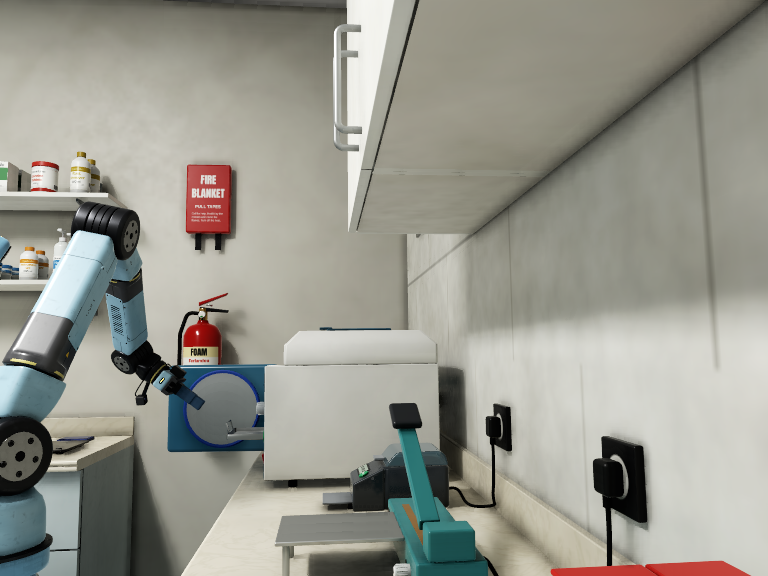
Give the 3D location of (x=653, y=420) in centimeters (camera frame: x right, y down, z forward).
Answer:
(29.3, 14.4, 65.9)

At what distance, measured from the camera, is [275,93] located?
2634 mm

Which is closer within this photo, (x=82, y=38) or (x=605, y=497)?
(x=605, y=497)

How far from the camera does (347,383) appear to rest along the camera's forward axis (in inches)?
58.07

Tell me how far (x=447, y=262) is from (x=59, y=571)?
4.985 feet

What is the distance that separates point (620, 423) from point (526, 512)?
1.226 feet

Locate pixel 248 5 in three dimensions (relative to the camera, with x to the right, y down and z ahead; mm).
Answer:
(-596, -1243, 2664)

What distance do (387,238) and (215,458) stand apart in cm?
115.3

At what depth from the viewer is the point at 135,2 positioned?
2.62 meters

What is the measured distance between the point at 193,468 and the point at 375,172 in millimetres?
1900

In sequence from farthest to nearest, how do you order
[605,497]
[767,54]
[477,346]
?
[477,346] → [605,497] → [767,54]

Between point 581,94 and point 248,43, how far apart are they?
230.3cm

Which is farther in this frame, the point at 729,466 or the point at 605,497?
the point at 605,497

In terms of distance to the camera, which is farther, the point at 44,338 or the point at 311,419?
the point at 311,419

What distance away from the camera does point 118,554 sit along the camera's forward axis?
224.1cm

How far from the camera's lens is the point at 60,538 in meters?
1.87

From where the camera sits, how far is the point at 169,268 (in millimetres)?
2511

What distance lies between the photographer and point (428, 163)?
906 millimetres

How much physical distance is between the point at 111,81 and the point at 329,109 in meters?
0.93

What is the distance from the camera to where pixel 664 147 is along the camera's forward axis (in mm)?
636

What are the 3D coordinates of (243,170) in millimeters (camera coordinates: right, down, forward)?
(-600, -502, 2584)

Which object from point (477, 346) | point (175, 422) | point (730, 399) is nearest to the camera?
point (730, 399)

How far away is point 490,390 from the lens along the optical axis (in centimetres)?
130.6
